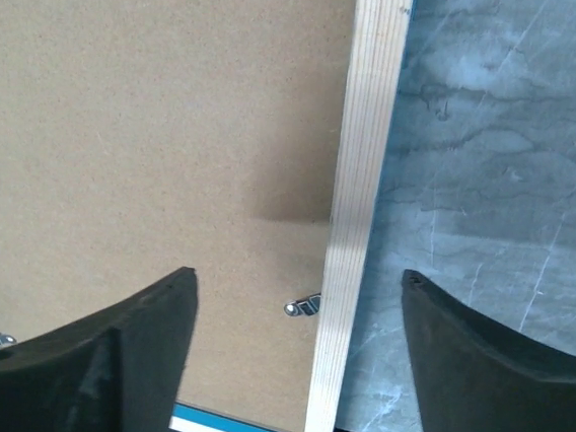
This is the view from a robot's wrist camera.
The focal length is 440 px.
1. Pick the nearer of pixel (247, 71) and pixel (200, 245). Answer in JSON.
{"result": "pixel (247, 71)"}
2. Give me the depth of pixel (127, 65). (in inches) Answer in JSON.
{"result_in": 6.6}
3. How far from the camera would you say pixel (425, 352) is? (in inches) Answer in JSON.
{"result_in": 4.5}
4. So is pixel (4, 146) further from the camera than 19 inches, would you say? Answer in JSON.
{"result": false}
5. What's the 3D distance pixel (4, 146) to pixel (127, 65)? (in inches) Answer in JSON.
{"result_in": 3.4}
